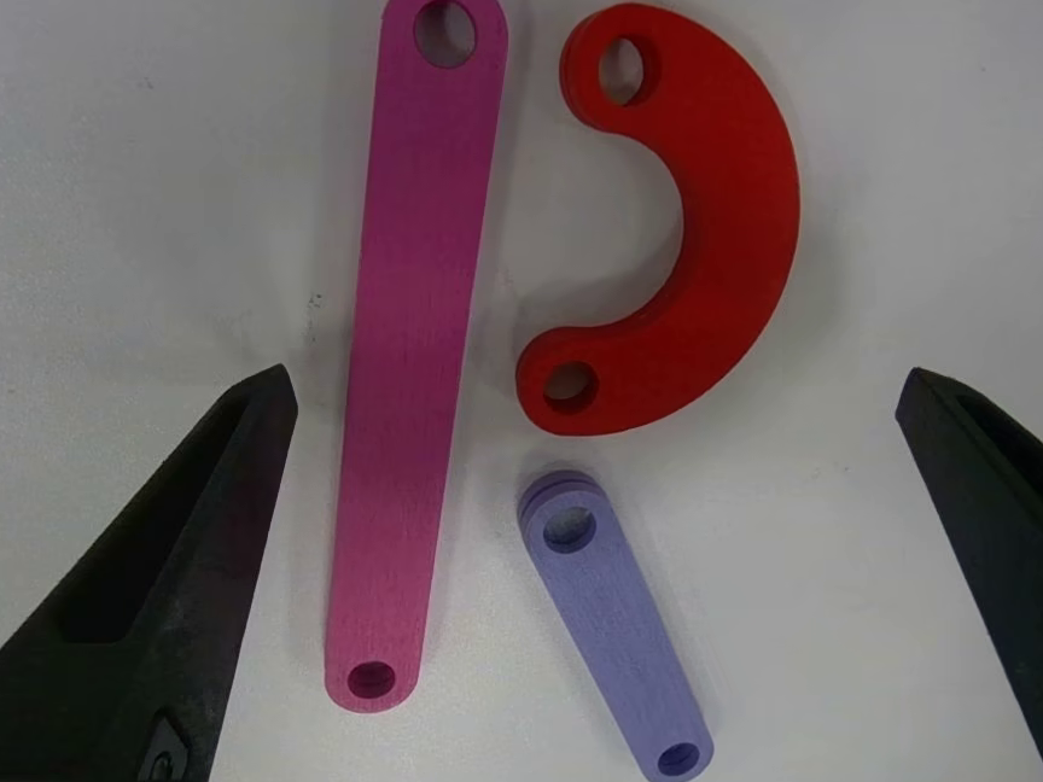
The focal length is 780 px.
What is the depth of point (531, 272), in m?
0.13
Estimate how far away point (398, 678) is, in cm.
15.1
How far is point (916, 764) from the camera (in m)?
0.21
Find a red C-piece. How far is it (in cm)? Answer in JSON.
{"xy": [628, 369], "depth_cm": 13.7}
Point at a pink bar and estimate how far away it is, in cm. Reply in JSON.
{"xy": [435, 104], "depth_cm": 11.3}
